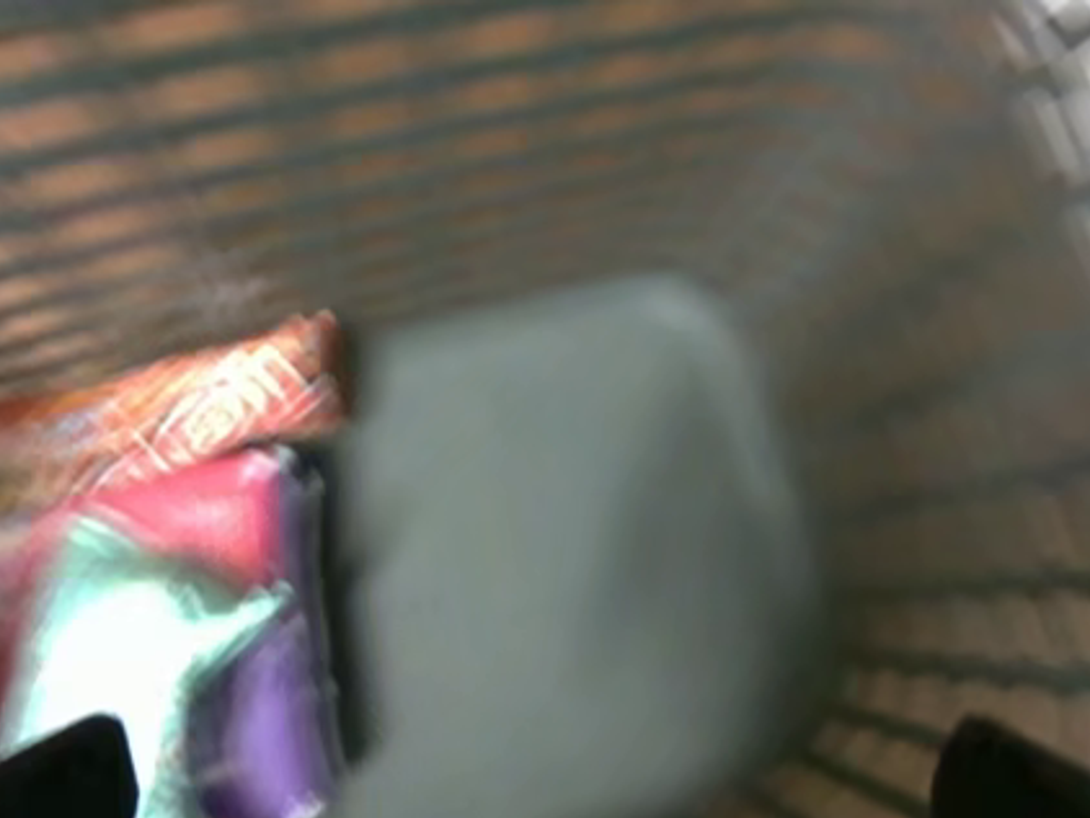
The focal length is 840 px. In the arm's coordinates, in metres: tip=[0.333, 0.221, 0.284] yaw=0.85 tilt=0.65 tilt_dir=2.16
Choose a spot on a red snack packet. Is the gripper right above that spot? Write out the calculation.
Red snack packet: at (24, 452)
Spot straight below the gripper: (407, 647)
Error right in the picture: about -0.144 m
Error up in the picture: about 0.071 m
Picture right, in the arm's axes = (cos(yaw), sin(yaw)) = (cos(0.85), sin(0.85)) = (0.660, 0.751)
Picture up, in the arm's axes = (-sin(yaw), cos(yaw)) = (-0.751, 0.660)
Move = error right * picture right + error up * picture up = -0.144 * (0.660, 0.751) + 0.071 * (-0.751, 0.660) = (-0.148, -0.061) m
New position = tip + move = (0.333, 0.221) + (-0.148, -0.061) = (0.185, 0.160) m
Length of the move = sqrt((-0.148)^2 + (-0.061)^2) = 0.160 m
Lined up (within 0.02 m)? 0.160 >= 0.02, so no
